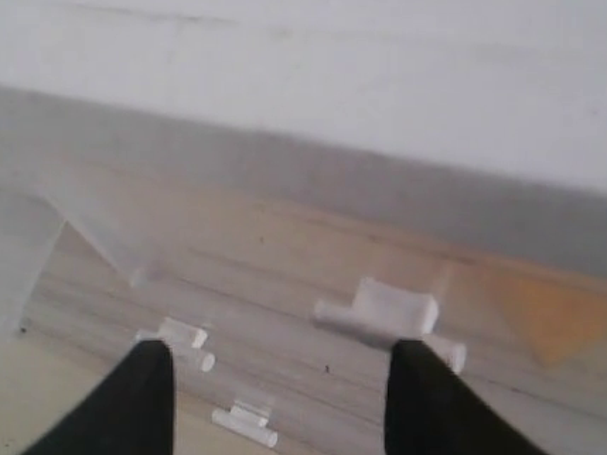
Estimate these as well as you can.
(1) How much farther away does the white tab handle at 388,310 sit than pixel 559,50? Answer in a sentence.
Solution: The white tab handle at 388,310 sits 1.8 in further back.
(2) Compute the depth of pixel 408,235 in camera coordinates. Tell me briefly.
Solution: Depth: 3.6 in.
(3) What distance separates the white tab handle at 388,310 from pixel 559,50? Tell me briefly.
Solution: About 2.4 in.
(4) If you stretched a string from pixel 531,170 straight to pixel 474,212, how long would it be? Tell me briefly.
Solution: Best guess: 0.3 in.
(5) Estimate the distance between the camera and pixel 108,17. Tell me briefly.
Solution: 4.6 in from the camera.
